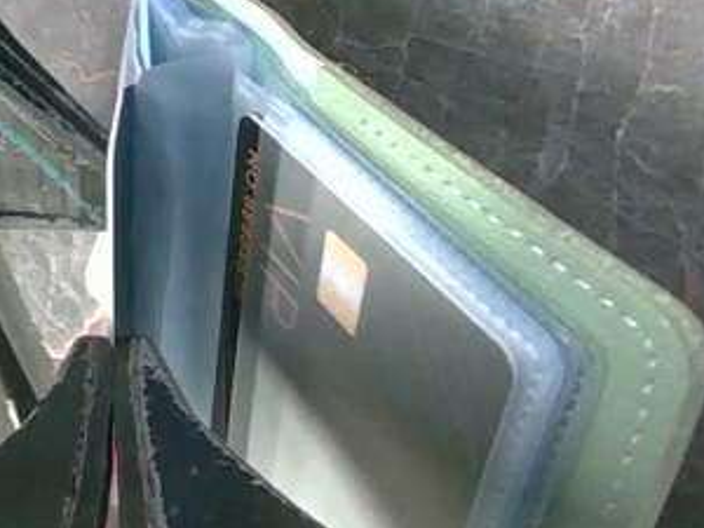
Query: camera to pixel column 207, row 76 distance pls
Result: 13.5 cm
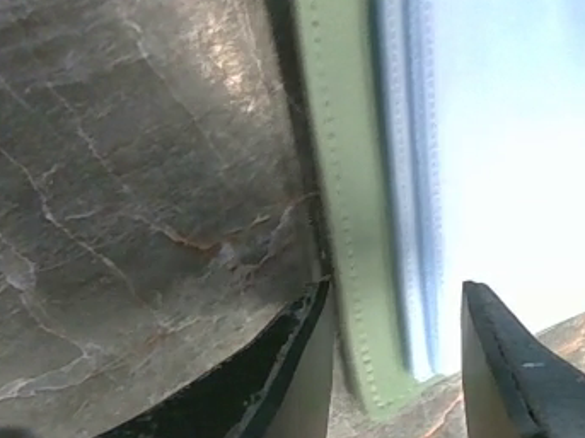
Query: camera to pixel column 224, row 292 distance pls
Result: 14.6 cm
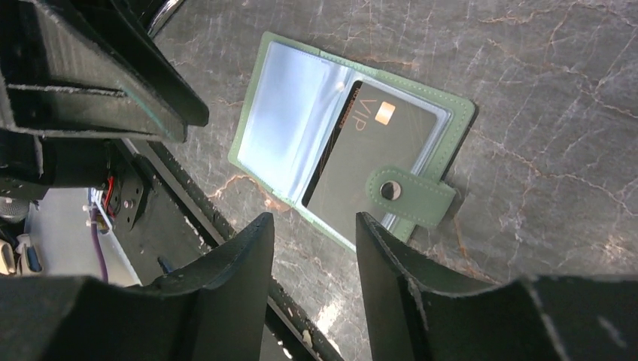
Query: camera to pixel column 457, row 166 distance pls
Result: 16.4 cm
